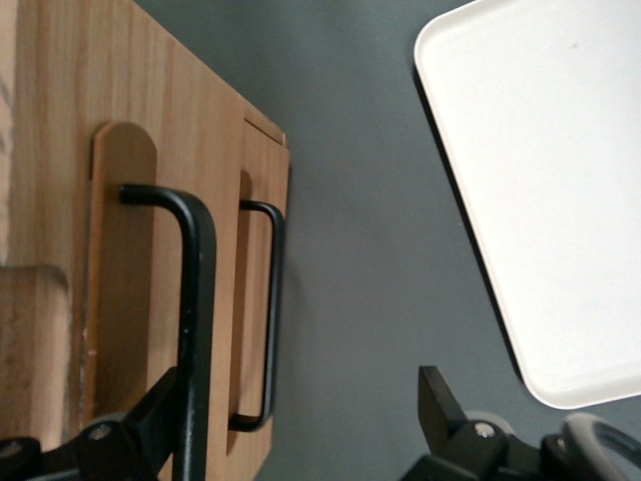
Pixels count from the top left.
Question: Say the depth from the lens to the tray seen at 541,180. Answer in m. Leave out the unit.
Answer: 0.358

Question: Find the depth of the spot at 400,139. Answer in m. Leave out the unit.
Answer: 0.382

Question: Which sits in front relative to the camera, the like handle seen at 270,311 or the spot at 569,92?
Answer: like handle seen at 270,311

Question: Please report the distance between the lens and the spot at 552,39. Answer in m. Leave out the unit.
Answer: 0.350

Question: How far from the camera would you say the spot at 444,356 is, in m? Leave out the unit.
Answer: 0.384

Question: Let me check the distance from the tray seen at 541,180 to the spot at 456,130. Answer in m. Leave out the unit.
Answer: 0.092

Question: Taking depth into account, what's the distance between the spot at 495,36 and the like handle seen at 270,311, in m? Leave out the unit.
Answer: 0.324

